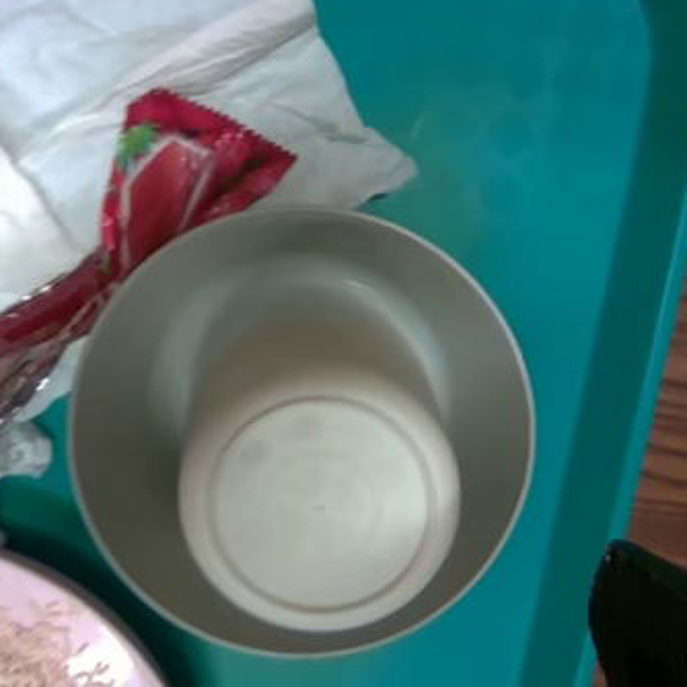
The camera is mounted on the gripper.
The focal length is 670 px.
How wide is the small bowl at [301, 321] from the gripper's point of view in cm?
12.0
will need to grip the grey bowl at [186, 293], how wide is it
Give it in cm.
12.0
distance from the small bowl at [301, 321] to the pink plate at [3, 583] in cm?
14.5
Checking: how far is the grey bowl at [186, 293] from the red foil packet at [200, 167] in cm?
3.8
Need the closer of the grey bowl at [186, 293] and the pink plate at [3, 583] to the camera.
grey bowl
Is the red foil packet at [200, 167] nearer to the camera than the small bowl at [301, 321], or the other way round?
small bowl
